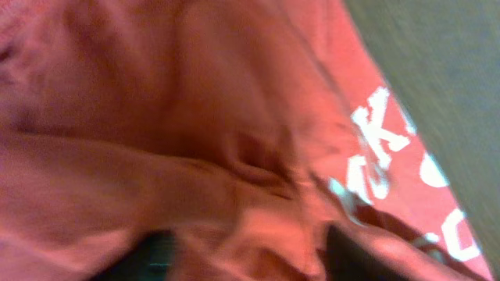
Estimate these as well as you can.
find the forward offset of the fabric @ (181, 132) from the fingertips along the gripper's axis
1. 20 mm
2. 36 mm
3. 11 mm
2
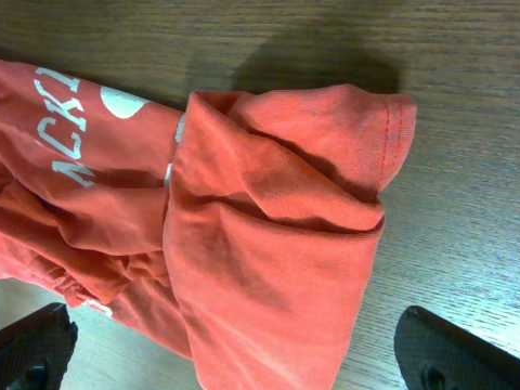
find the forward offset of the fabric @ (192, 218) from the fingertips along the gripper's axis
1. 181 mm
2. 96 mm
2
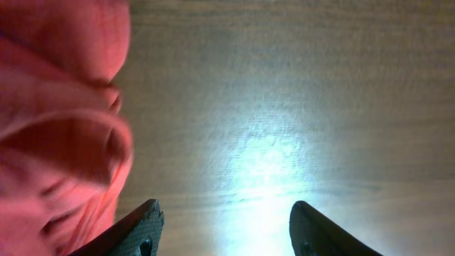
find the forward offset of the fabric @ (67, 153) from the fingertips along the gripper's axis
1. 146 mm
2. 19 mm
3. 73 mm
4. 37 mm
4
